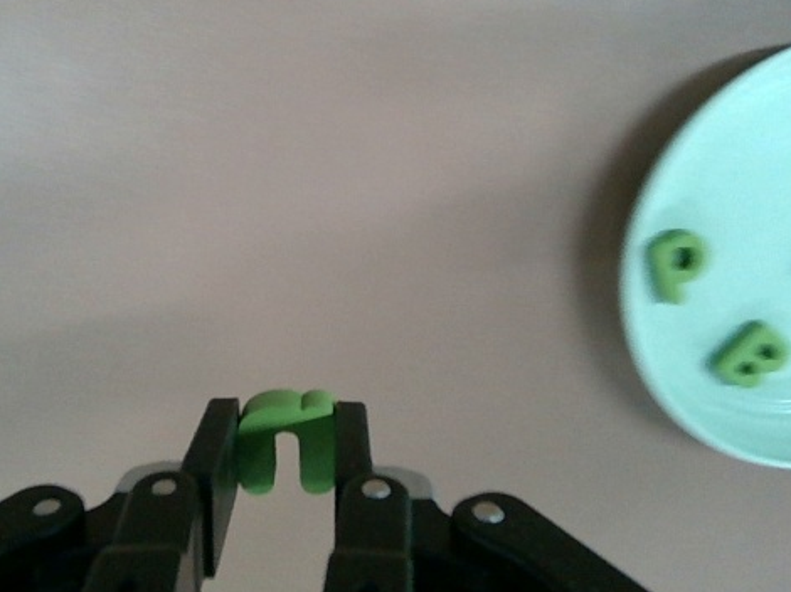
In this image, is the small green letter at x=675, y=253 narrower than 0.05 m? (yes/no) yes
Tell me how far into the scene the small green letter at x=675, y=253 sits, measured from the camera. Measure in metres. A rough figure will do. ~0.30 m
